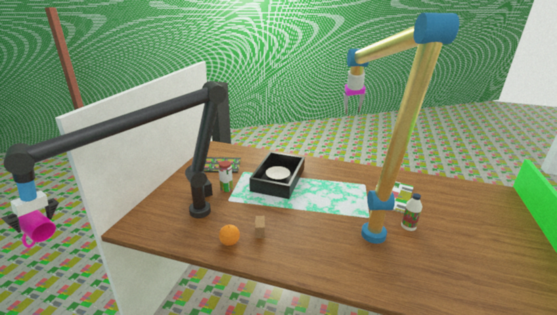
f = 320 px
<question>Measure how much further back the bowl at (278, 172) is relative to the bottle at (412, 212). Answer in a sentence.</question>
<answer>The distance from the camera to the bowl at (278, 172) minus the distance to the bottle at (412, 212) comes out to 1.4 ft.</answer>
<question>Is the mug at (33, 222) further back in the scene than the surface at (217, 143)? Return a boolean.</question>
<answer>False</answer>
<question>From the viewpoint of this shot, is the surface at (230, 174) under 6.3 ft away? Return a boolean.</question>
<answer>True</answer>
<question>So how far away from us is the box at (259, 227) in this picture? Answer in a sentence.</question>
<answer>From the lens, the box at (259, 227) is about 4.0 ft away.</answer>
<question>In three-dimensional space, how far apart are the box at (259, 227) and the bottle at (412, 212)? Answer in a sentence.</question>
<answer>The estimated distance from the bottle at (412, 212) to the box at (259, 227) is 2.0 ft.</answer>
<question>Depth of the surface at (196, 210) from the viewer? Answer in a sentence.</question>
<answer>The surface at (196, 210) appears at a camera distance of 4.4 ft.</answer>
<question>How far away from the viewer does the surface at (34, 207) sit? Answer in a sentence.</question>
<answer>The camera is separated from the surface at (34, 207) by 3.3 ft.</answer>
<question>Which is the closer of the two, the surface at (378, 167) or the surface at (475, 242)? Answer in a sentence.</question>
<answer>Of the surface at (378, 167) and the surface at (475, 242), the one in front from the camera's view is the surface at (475, 242).</answer>
